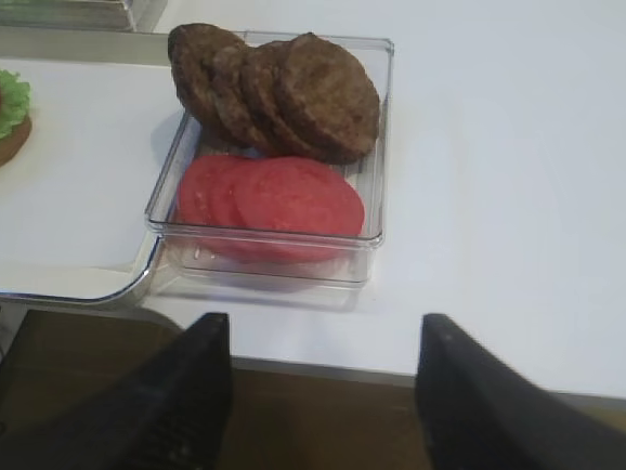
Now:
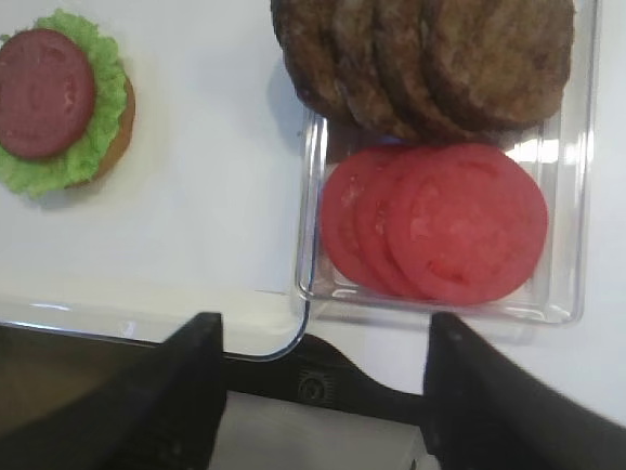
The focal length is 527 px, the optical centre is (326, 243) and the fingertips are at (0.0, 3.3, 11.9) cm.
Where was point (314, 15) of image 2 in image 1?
[199, 50]
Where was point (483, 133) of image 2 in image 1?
[316, 149]
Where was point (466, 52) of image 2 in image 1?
[304, 85]
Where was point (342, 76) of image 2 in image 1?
[214, 87]
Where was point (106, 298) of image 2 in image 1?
out of view
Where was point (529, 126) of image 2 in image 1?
[349, 157]
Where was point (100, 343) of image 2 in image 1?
out of view
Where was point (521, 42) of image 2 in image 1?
[343, 103]
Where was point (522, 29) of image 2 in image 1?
[344, 96]
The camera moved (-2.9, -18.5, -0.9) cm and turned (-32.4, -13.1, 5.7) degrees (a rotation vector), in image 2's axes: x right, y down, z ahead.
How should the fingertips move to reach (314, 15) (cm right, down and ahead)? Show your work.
In image 1: (199, 50)
Lens distortion: small
With the camera's turn undone = (199, 50) rotated by (32.4, 13.1, -5.7) degrees = (247, -402)
Shift in y = -402 - 15 = -417 px
Pixels from centre = -402 - 243 = -645 px
Depth = (focal length * move down - pixels from centre * move ahead) / shift = (527 * (-18.5) - (-645) * (-0.9)) / (-417) = (-9749.5 - 580.5) / (-417) = -10330 / (-417) = 24.8 cm
Right of the camera = (x - centre x) * depth / focal length = (314 - 326) * 24.8 / 527 = -0.6 cm
Down from the camera = (y - centre y) * depth / focal length = (15 - 243) * 24.8 / 527 = -10.7 cm
Offset = (right, down, depth) - fingertips = (-0.6, -10.7, 24.8) - (0.0, 3.3, 11.9) = (-0.6, -14.0, 12.9) cm
If I closed now, would that point be between the fingertips? no
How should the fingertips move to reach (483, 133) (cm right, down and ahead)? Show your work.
In image 1: (316, 149)
Lens distortion: small
With the camera's turn undone = (316, 149) rotated by (32.4, 13.1, -5.7) degrees = (427, -254)
Shift in y = -254 - 133 = -387 px
Pixels from centre = -254 - 243 = -497 px
Depth = (focal length * move down - pixels from centre * move ahead) / shift = (527 * (-18.5) - (-497) * (-0.9)) / (-387) = (-9749.5 - 447.3) / (-387) = -10196.8 / (-387) = 26.3 cm
Right of the camera = (x - centre x) * depth / focal length = (483 - 326) * 26.3 / 527 = 7.8 cm
Down from the camera = (y - centre y) * depth / focal length = (133 - 243) * 26.3 / 527 = -5.5 cm
Offset = (right, down, depth) - fingertips = (7.8, -5.5, 26.3) - (0.0, 3.3, 11.9) = (7.8, -8.8, 14.4) cm
If I closed now, would that point be between the fingertips? no
